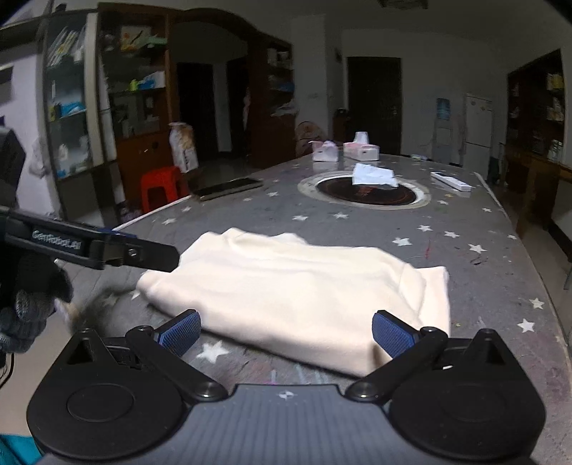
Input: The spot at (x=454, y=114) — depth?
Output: It's 348.8 centimetres away.
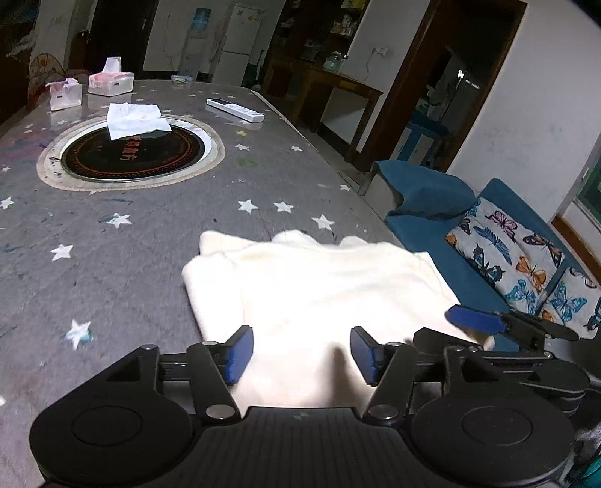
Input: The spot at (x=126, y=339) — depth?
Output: It's 15.7 centimetres away.
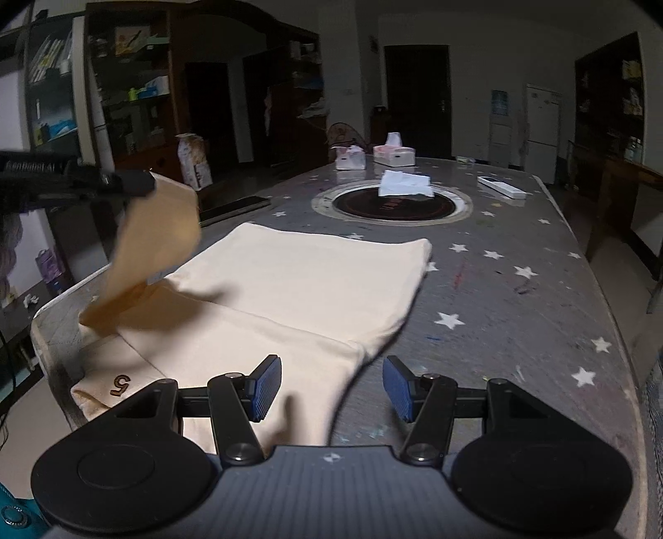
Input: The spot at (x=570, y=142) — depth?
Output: It's 303.6 centimetres away.
